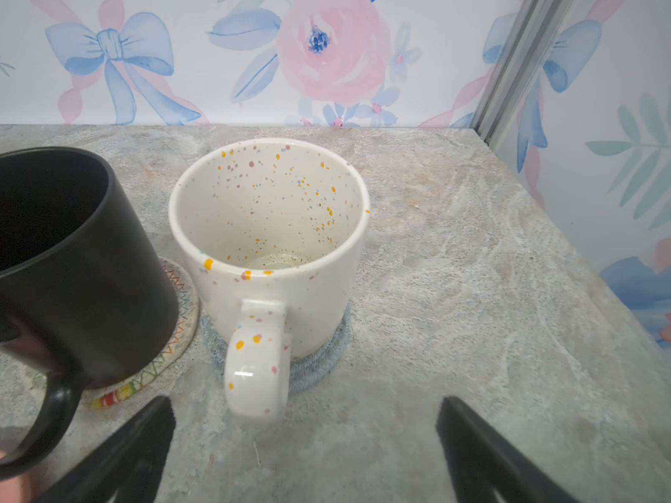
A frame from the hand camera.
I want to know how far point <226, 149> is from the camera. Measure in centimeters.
Depth: 14.5 centimeters.
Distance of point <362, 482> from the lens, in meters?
I'd estimate 0.147 meters.
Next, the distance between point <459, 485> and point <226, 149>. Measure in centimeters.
About 16.0 centimeters.
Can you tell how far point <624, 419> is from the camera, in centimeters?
I'd estimate 18.5 centimeters.
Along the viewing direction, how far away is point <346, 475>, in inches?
Somewhere near 5.8 inches.
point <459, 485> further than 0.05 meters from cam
Yes
